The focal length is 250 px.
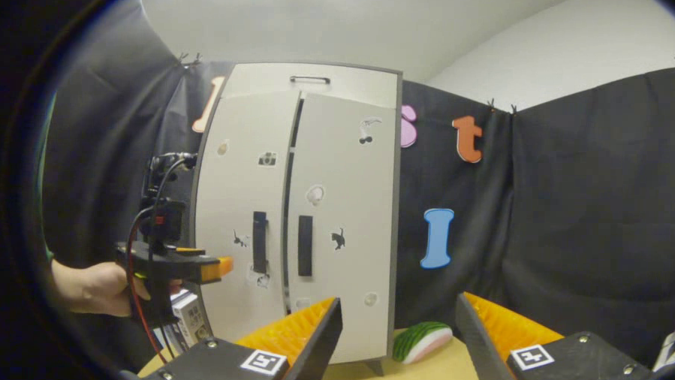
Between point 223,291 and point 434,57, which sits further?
point 434,57

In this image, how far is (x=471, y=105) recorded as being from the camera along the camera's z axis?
1091 mm

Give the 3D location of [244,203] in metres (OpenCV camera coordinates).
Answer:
(-0.227, 0.033, 0.551)

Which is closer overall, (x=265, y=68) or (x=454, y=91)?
(x=265, y=68)

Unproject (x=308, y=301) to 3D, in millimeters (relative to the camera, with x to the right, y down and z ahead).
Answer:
(-86, 306, 534)

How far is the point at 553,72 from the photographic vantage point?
87.5 centimetres

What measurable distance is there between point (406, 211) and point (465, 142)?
505 millimetres

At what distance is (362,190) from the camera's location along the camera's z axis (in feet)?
1.931

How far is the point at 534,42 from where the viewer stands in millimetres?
998

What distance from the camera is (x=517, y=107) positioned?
3.834 feet

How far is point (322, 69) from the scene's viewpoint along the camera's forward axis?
63.2cm

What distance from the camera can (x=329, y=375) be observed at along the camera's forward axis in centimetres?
59.3

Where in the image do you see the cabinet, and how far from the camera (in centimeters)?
(296,215), 56.2 centimeters

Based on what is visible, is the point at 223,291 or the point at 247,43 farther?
the point at 247,43

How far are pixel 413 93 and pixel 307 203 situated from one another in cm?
85.6

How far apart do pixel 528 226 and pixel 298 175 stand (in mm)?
1093

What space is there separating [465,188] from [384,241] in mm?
676

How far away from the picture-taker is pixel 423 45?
1863 millimetres
